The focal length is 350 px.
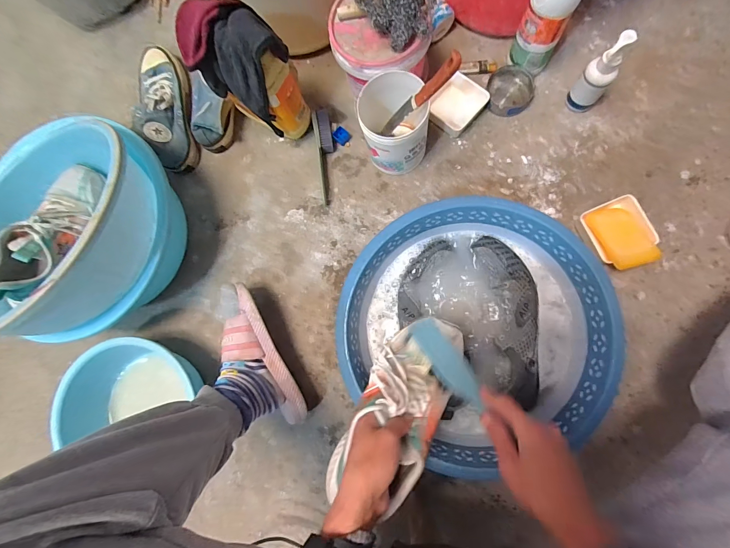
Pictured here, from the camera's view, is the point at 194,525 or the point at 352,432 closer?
the point at 352,432

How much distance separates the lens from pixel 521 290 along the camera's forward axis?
0.499 meters

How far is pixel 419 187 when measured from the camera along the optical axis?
2.041 ft

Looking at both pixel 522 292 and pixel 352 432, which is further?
pixel 522 292

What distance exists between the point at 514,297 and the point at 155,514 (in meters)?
0.472

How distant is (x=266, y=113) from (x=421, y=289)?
37.9 cm

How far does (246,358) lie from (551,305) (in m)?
0.462

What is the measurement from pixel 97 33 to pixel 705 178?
48.36 inches

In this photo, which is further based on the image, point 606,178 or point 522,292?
point 606,178

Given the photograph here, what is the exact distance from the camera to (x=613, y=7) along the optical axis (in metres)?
0.631

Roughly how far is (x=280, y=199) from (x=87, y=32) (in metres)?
0.619

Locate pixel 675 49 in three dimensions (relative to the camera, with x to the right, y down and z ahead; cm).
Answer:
(54.0, -38.9, 60.2)

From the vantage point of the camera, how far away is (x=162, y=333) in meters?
0.654

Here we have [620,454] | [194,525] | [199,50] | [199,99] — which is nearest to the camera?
[199,50]

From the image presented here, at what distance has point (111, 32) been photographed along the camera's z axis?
0.771 m

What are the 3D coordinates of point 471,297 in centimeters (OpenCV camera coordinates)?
(16.2, 3.5, 52.4)

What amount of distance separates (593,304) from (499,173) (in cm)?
26.9

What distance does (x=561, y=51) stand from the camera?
24.82 inches

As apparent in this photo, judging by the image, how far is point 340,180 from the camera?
2.114ft

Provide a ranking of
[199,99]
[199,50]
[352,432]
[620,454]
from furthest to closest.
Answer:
1. [199,99]
2. [620,454]
3. [199,50]
4. [352,432]

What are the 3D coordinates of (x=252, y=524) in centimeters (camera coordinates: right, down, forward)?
(-19.1, 42.5, 58.8)

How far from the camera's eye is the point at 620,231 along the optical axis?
53.1cm

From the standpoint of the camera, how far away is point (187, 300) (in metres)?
0.668
